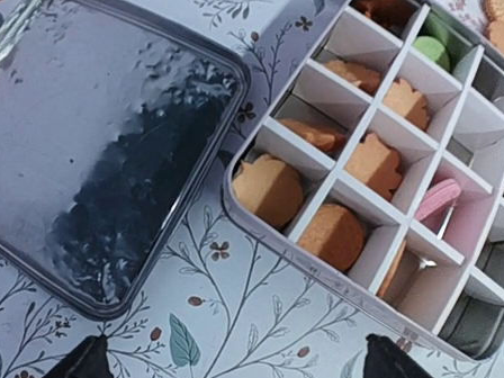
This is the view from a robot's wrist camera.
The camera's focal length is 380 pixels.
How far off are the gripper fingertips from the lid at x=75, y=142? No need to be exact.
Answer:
0.18 m
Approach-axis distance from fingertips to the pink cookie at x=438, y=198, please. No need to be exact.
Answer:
0.10 m
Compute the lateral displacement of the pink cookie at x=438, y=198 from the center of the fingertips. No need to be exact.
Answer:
0.11 m right
